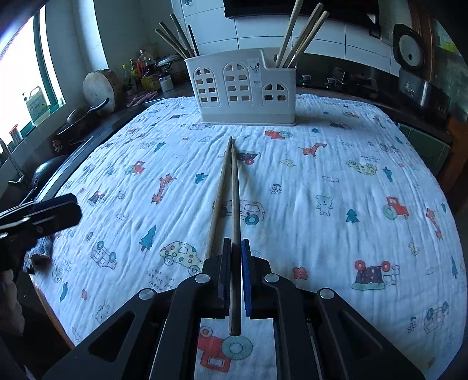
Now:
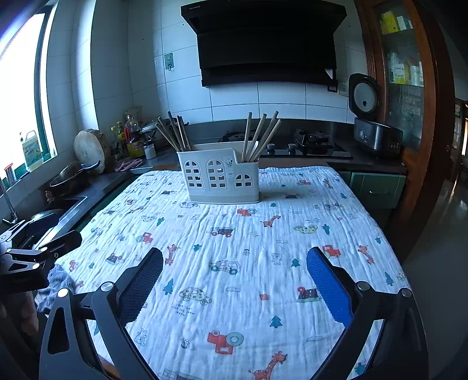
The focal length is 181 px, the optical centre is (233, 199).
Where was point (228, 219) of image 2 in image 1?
[250, 141]
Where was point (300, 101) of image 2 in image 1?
[339, 40]
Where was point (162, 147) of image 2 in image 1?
[182, 80]
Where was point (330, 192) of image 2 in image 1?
[383, 132]
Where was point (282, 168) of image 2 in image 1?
[322, 97]
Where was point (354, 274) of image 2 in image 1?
[424, 252]
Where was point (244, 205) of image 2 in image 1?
[275, 126]
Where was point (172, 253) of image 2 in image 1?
[164, 187]
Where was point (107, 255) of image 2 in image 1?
[90, 195]
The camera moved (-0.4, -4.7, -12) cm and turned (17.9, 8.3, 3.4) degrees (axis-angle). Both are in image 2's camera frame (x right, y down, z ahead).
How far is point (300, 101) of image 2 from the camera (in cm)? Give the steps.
Same point in image 1: (339, 40)
Lens distortion: too large to triangulate
Estimated depth ≈ 103.8 cm
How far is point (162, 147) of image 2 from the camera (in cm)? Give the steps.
Same point in image 1: (182, 80)
Lens distortion: too large to triangulate
Estimated depth ≈ 112.7 cm
